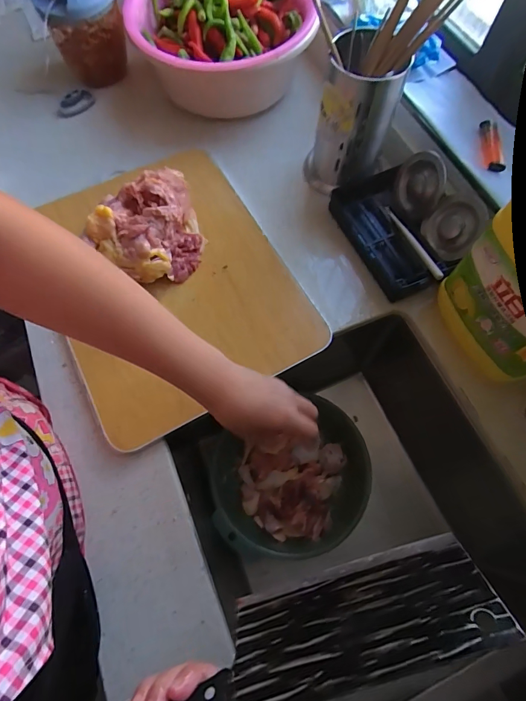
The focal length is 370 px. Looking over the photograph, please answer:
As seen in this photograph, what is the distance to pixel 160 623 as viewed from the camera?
37.2cm

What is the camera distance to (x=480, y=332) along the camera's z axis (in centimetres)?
42.4

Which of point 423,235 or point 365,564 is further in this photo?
point 423,235

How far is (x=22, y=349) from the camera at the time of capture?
1.867 ft

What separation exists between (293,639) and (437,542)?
13.0 cm

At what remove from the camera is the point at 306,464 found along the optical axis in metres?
0.603

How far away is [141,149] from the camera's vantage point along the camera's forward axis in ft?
2.102

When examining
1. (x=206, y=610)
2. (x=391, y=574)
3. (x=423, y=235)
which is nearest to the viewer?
(x=391, y=574)

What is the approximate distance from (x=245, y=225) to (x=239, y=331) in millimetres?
168

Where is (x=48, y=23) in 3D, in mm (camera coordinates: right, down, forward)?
(-334, -509, 581)

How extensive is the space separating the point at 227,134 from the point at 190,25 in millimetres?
156

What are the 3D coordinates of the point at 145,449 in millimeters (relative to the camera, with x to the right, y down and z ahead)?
(-136, 114, 432)

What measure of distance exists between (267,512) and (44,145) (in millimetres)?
732

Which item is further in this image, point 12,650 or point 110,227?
point 110,227

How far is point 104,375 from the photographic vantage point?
463mm

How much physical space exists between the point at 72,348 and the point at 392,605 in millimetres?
426

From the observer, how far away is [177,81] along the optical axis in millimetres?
570

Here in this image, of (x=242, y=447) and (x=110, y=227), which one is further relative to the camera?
(x=242, y=447)

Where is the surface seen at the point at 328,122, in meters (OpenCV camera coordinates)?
(0.087, -0.303, 0.497)

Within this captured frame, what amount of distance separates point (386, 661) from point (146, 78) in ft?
2.785

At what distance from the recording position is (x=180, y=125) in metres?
0.645

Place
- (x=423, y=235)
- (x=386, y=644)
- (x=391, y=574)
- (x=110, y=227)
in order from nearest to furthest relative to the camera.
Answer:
1. (x=386, y=644)
2. (x=391, y=574)
3. (x=110, y=227)
4. (x=423, y=235)

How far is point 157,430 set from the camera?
0.440m
